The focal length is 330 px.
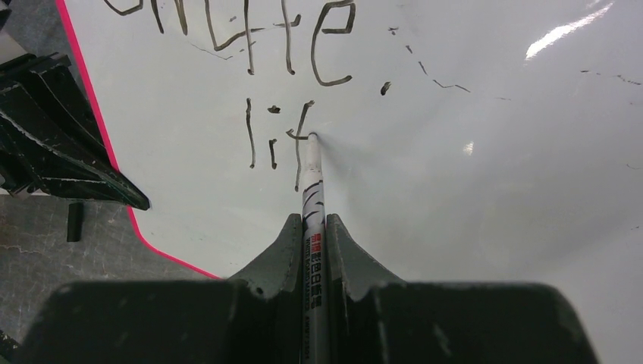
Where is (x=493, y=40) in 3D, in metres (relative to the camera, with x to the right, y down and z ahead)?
(0.066, -0.055, 0.125)

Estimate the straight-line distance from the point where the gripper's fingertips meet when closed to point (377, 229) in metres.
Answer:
0.07

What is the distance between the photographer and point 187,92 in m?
0.19

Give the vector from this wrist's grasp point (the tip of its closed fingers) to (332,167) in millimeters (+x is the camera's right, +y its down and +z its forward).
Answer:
(8, -26, 38)

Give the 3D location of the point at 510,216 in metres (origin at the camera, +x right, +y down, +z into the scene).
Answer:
(0.097, 0.017, 0.166)

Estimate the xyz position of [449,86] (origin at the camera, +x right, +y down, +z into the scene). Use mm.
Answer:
(55, -42, 139)

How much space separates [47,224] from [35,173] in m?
0.14

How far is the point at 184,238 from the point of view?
294 millimetres

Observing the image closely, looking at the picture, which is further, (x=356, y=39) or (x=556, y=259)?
(x=556, y=259)

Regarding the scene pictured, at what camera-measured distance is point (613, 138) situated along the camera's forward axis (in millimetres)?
130

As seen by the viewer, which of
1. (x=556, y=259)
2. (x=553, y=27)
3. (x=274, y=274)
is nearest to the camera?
(x=274, y=274)

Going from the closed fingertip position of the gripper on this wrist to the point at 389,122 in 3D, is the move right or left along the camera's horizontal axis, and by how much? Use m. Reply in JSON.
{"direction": "right", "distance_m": 0.035}

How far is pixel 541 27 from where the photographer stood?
11.7cm

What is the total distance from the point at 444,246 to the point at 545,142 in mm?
81

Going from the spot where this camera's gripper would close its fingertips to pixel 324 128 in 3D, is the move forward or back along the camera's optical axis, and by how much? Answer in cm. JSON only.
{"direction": "forward", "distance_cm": 2.3}

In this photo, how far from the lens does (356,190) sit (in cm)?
19.1

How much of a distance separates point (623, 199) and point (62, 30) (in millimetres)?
540

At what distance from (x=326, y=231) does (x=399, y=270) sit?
0.12 metres

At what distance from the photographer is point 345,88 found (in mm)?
156

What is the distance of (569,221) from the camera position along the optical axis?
157mm

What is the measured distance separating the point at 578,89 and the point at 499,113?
0.090 ft

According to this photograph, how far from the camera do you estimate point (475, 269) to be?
7.74 inches

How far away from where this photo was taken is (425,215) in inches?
7.26

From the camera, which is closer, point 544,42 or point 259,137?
point 544,42

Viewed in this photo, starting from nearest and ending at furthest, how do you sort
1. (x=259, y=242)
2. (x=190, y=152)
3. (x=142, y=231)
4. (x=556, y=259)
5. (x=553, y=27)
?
(x=553, y=27) < (x=556, y=259) < (x=190, y=152) < (x=259, y=242) < (x=142, y=231)

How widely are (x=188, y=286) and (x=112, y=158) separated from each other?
0.27m

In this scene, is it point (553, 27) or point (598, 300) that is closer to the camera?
point (553, 27)
